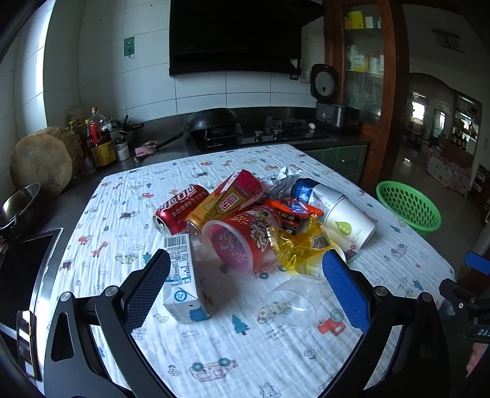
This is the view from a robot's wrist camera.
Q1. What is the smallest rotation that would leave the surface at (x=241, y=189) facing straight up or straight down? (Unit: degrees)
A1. 41

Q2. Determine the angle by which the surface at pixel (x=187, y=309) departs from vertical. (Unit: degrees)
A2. 0

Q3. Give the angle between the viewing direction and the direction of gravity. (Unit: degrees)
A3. 57

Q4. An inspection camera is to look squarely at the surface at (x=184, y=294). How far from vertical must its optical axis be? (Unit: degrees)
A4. 5

